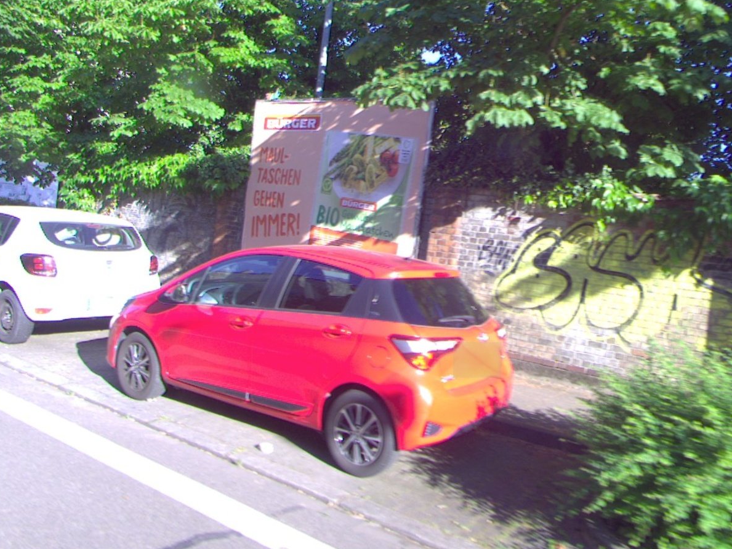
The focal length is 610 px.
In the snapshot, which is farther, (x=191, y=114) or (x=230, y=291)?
(x=191, y=114)

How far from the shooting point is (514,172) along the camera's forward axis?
7676 millimetres

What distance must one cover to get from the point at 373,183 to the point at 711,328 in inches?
198

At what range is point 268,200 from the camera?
10.5m

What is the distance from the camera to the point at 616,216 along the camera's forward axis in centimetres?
665

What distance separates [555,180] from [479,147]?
1193 millimetres

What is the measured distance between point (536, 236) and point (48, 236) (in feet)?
19.0

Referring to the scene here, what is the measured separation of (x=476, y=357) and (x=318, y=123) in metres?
6.19

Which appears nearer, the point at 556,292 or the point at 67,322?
the point at 556,292

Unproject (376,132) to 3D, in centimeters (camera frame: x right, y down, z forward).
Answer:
(17, -204, 907)

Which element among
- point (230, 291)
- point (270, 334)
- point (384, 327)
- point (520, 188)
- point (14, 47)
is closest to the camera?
point (384, 327)

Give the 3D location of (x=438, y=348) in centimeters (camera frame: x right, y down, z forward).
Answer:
(52, 50, 427)

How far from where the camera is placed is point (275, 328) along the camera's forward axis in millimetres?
4796

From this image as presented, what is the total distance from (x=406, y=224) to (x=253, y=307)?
4.05m

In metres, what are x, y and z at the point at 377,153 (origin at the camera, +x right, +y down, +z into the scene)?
(0.18, -1.72, 9.04)

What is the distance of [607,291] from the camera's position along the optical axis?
679 centimetres

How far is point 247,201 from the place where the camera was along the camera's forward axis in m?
10.7

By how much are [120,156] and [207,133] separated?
1.98 meters

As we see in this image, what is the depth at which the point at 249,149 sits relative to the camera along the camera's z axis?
35.4ft

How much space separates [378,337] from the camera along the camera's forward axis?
14.1ft

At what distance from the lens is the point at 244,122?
11.3 meters

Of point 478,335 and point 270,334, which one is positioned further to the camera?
point 270,334

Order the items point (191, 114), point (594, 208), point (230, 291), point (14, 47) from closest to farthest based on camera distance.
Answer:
point (230, 291) → point (594, 208) → point (191, 114) → point (14, 47)
